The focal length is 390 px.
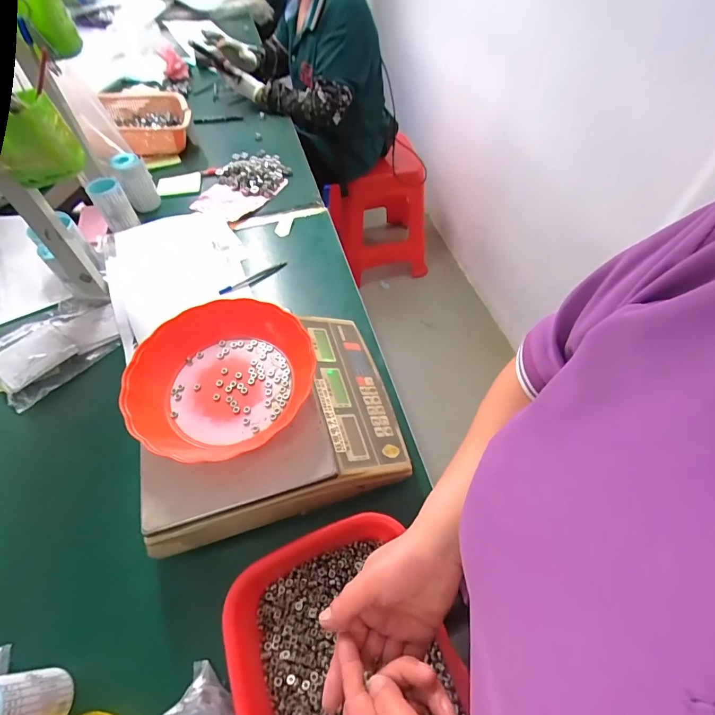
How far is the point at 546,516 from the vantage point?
0.669ft

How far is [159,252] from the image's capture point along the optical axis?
0.779 metres

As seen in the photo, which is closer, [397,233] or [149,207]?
[149,207]

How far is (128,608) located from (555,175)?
901 mm

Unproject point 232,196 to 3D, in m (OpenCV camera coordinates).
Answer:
(-0.296, -0.380, 0.927)

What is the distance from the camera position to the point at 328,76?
1209 mm

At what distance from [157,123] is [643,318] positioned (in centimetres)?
131.6

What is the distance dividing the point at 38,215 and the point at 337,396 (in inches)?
20.07

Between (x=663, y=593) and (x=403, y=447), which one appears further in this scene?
(x=403, y=447)

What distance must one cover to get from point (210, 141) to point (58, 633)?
1.206 m

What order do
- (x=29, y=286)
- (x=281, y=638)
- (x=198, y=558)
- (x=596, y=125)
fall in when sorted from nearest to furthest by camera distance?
1. (x=281, y=638)
2. (x=198, y=558)
3. (x=596, y=125)
4. (x=29, y=286)

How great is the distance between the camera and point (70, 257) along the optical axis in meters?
0.640

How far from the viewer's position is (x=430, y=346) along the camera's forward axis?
1539 millimetres

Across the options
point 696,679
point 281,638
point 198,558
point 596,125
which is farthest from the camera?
point 596,125

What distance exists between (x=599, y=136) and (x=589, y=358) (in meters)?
0.546

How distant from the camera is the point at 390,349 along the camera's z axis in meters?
1.511

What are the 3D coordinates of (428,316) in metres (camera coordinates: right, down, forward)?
(0.283, -0.161, 1.560)

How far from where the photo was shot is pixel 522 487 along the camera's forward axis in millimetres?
219

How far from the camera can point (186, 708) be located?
1.192ft

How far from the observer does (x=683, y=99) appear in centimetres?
55.9

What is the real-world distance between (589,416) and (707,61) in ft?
2.036

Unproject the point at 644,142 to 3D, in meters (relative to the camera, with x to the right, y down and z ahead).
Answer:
(0.456, -0.342, 0.626)

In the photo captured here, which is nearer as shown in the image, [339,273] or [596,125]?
[596,125]
